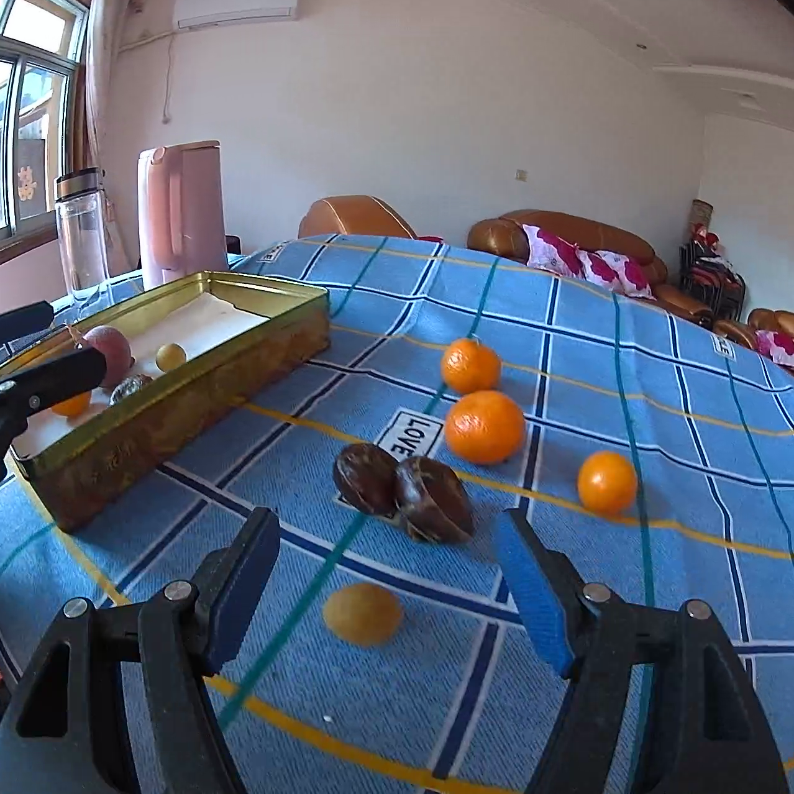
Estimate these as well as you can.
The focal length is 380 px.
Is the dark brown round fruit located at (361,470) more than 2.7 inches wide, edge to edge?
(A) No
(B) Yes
(A) No
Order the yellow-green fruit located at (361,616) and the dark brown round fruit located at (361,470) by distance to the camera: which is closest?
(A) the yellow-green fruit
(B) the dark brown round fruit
(A) the yellow-green fruit
